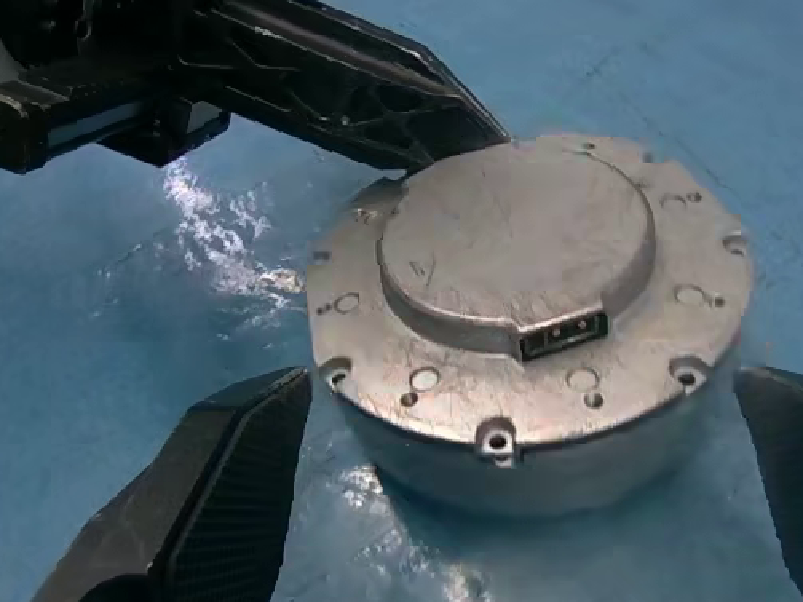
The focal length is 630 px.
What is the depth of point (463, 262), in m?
0.12
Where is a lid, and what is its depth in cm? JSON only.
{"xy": [519, 245], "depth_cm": 12.3}
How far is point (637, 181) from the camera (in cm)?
14.0
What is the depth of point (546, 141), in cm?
14.6
